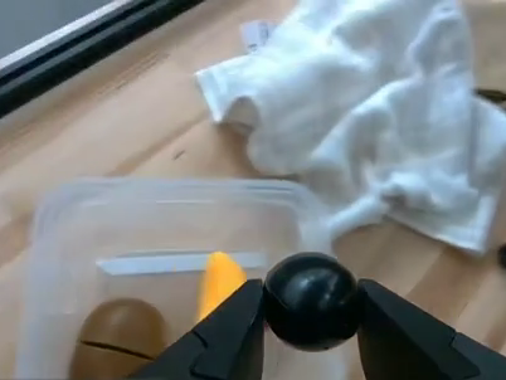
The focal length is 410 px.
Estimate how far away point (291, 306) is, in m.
0.095
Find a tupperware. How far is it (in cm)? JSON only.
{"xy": [157, 220], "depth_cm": 31.3}
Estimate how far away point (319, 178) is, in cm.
32.1
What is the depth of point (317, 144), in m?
0.320
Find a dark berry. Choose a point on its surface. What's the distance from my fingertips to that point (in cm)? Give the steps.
Where the fingertips would meet: pixel (317, 301), depth ≈ 11.0 cm
Dark berry: pixel (311, 300), depth ≈ 9.4 cm
Forward = object depth - fingertip depth = 9.4 - 11.0 = -1.6 cm
Right of the fingertips ≈ -0.3 cm
Down from the fingertips ≈ -0.3 cm
Straight-line distance = √(forward² + right² + down²) = √((-1.6)² + (-0.3)² + (-0.3)²) = 1.7 cm
